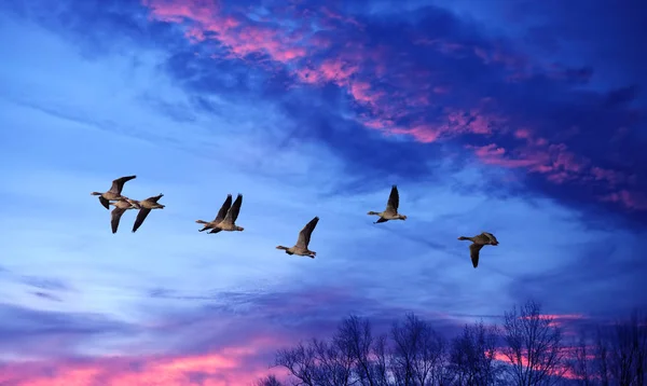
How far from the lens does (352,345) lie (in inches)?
2096

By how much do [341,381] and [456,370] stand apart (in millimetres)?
8056

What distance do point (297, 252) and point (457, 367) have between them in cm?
2361

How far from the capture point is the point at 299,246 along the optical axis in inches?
1213

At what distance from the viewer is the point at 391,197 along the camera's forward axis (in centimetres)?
3094

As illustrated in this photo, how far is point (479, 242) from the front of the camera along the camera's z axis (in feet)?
99.9

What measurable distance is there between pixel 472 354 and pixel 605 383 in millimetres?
9607

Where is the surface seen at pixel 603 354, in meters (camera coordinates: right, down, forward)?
(16.19, 9.33, 43.62)

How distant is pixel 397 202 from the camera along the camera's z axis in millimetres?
30969

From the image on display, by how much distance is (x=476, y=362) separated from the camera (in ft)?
163

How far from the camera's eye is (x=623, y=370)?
1636 inches

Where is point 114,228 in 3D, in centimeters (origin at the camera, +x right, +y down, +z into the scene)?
(-945, 159, 3412)

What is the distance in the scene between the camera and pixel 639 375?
135 ft

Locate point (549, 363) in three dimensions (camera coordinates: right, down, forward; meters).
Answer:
(13.90, 10.51, 46.38)

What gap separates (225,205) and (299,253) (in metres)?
4.10

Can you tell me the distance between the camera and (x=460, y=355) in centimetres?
5053
